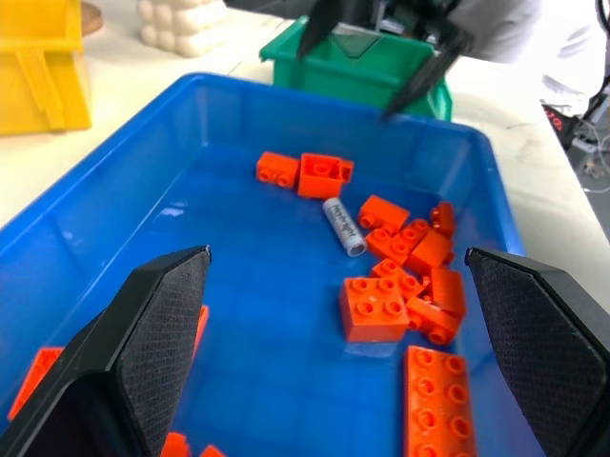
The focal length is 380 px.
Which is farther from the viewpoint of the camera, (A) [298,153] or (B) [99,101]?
(B) [99,101]

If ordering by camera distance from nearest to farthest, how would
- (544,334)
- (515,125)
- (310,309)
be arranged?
1. (544,334)
2. (310,309)
3. (515,125)

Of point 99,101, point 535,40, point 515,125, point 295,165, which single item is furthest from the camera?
point 535,40

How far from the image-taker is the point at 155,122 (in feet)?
0.80

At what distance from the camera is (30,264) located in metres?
0.17

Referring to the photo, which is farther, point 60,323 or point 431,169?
point 431,169

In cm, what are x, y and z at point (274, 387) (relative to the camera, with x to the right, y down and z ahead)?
(-1.4, 7.5, 17.9)

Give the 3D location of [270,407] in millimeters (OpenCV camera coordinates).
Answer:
(-15, 82, 172)

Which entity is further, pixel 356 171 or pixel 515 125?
pixel 515 125

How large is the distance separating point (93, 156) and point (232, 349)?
125 mm

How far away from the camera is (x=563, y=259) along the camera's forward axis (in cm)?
27.9

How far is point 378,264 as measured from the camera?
235 millimetres

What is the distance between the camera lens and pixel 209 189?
27.8cm

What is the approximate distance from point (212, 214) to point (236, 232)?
0.081 ft

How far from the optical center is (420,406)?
6.80 inches

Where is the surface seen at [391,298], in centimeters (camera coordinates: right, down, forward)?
(4.8, 3.7, 20.3)

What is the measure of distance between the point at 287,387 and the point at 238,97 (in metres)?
0.22

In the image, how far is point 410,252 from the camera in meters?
0.24

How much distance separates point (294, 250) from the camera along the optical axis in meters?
0.24

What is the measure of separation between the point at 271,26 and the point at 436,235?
50.1 cm

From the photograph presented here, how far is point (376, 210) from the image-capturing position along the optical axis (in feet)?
0.86

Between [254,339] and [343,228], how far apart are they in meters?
0.10

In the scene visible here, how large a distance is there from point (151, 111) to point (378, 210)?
0.17 meters
